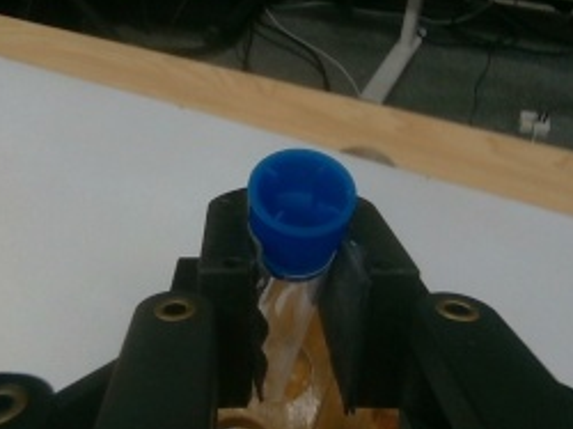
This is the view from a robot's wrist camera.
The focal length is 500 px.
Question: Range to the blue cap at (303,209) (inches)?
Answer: 3.5 inches

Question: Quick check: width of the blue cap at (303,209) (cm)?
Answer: 1.7 centimeters

